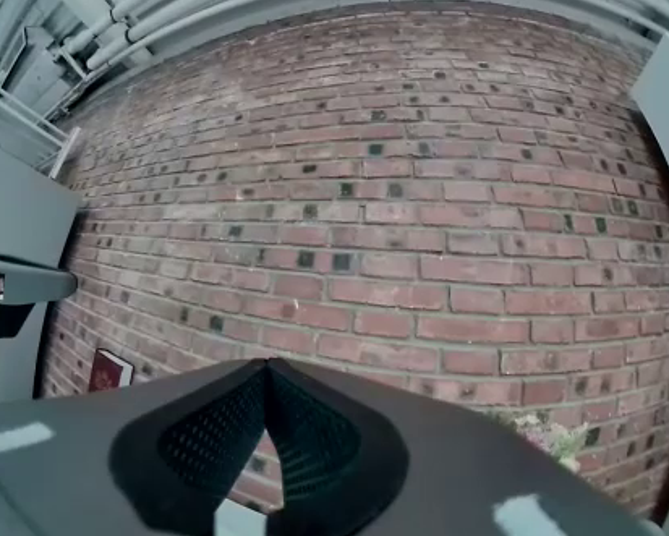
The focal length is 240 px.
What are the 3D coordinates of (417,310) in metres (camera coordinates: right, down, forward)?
(0.163, 0.083, 0.493)

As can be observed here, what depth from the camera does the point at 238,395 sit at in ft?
0.28

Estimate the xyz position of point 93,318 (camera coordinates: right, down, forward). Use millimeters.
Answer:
(-800, 204, 577)

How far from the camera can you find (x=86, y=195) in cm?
73.5

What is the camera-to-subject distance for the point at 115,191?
697 millimetres

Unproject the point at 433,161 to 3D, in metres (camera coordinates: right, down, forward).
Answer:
(0.244, -0.245, 0.555)

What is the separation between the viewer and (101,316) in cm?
57.4

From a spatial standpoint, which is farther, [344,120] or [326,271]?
[344,120]

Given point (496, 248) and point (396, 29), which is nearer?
point (496, 248)

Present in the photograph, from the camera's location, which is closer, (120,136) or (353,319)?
(353,319)

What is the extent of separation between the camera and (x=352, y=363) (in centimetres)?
48.5

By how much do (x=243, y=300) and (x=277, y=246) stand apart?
0.15 metres

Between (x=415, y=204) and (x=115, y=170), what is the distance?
1.16 meters

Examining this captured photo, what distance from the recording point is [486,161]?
539 mm

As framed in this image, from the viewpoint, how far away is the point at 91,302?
1.944 feet

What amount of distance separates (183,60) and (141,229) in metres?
1.05

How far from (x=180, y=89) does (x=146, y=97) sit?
0.28 metres

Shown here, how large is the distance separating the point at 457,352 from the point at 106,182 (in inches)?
53.34

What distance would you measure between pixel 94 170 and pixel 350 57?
1274 mm

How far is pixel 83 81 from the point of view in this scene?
0.84m

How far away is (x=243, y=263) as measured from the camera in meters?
0.56

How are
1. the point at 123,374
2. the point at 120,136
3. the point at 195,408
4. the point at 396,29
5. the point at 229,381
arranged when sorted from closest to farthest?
1. the point at 195,408
2. the point at 229,381
3. the point at 123,374
4. the point at 396,29
5. the point at 120,136

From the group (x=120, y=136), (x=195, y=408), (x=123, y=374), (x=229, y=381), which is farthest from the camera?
(x=120, y=136)
